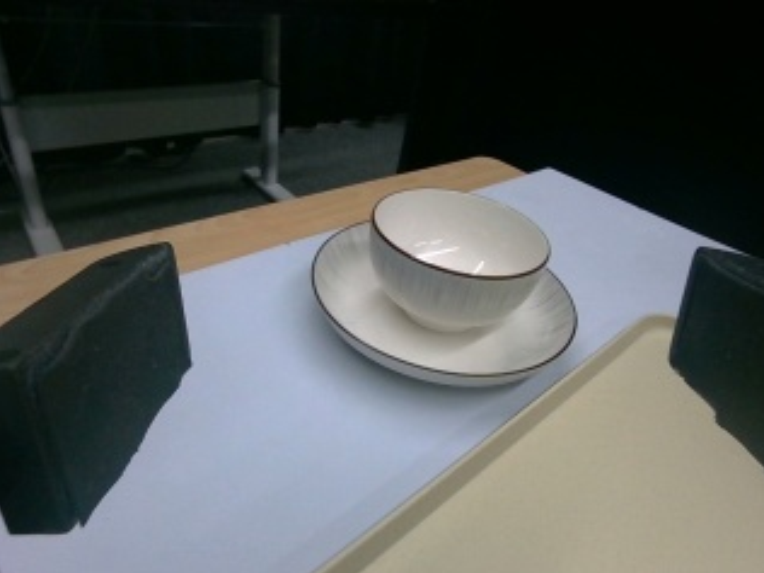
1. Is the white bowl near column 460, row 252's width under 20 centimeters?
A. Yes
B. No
A
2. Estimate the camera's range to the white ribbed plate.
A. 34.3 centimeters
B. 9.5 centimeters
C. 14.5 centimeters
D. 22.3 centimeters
A
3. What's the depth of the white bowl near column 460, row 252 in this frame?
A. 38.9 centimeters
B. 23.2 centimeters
A
